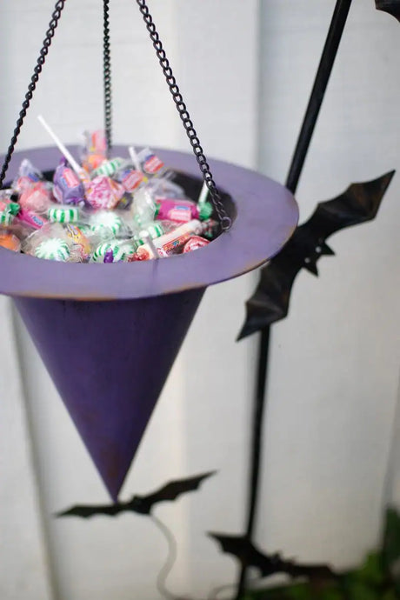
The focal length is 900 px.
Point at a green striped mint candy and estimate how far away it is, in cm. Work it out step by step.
Location: (116, 250)
Opposite edges: (93, 254), (136, 246)
Span in pixels = √((136 - 93)² + (254 - 246)²) = 44 px
Real span ≈ 2.5 cm
Distance = focal length × real span / span in pixels = 900 × 2.5 / 44 = 51.1 cm
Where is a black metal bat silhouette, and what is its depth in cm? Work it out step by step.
Location: (309, 250)
Opposite edges: (239, 339), (390, 172)
Span in pixels = √((390 - 239)² + (339 - 172)²) = 225 px
Real span ≈ 16.6 cm
Distance = focal length × real span / span in pixels = 900 × 16.6 / 225 = 66.4 cm
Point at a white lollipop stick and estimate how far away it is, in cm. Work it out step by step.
Location: (63, 149)
Opposite edges: (38, 116), (86, 177)
Span in pixels = √((86 - 38)² + (177 - 116)²) = 78 px
Real span ≈ 5.0 cm
Distance = focal length × real span / span in pixels = 900 × 5.0 / 78 = 57.7 cm
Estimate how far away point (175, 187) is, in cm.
61.0
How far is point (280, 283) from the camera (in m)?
0.667
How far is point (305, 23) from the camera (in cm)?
75.6
